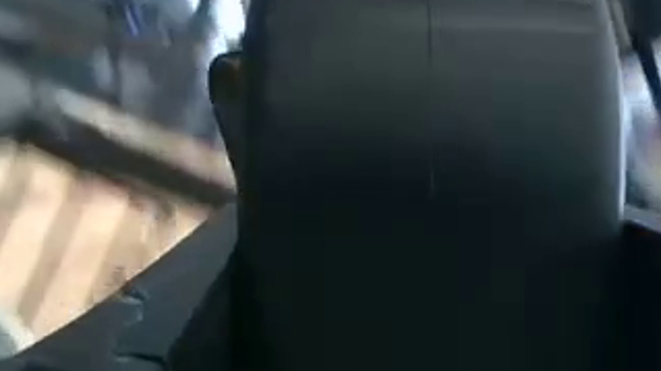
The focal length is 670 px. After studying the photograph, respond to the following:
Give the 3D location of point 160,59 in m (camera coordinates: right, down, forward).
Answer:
(-0.515, -0.388, 2.043)

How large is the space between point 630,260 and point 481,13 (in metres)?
0.034

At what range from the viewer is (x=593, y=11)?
7.9 centimetres

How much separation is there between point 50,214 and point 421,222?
0.542 m

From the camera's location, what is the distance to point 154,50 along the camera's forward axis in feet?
6.675

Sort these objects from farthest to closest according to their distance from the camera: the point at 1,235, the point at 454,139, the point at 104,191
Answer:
the point at 104,191 > the point at 1,235 > the point at 454,139

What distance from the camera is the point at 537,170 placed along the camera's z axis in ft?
0.243

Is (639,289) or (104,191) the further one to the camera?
(104,191)

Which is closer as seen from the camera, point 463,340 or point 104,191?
point 463,340

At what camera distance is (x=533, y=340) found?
0.076 meters

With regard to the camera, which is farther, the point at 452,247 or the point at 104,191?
the point at 104,191

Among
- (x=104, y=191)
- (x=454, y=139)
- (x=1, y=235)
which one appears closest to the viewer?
(x=454, y=139)

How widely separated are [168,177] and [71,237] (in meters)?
0.168

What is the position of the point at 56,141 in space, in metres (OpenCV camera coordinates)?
(-0.266, -0.044, 0.667)

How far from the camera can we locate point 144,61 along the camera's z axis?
203.8 centimetres

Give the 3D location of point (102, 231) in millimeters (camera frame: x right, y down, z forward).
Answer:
(-187, 36, 568)

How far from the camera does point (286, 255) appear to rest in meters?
0.076

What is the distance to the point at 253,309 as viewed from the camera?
79 millimetres

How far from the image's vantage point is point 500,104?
7.4 cm

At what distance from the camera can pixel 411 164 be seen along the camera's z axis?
0.074 meters
